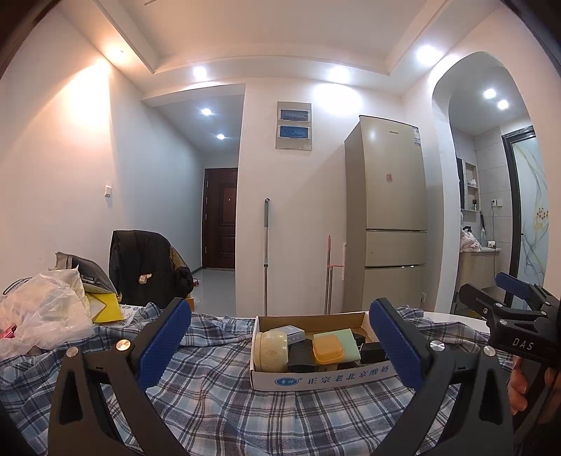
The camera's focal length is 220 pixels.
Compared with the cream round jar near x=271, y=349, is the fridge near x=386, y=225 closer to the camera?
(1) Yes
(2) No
2
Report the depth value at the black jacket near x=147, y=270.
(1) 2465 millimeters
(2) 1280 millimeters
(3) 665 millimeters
2
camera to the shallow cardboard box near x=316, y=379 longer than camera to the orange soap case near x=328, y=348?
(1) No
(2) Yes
1
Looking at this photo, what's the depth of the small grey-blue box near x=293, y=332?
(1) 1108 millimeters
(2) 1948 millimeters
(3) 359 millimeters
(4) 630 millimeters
3
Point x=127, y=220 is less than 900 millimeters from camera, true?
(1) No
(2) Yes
1
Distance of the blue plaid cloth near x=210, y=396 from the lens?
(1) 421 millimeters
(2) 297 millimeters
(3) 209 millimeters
3
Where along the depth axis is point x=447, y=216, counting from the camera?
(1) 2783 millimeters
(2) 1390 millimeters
2
